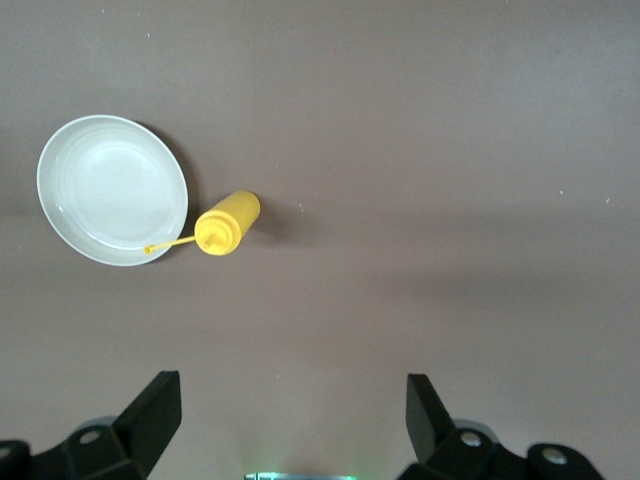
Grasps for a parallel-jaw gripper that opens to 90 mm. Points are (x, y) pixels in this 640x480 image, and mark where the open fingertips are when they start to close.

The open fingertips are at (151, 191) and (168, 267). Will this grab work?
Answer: No

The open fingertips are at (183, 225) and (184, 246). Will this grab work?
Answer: Yes

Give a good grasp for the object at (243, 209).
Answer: [[205, 188], [219, 268]]

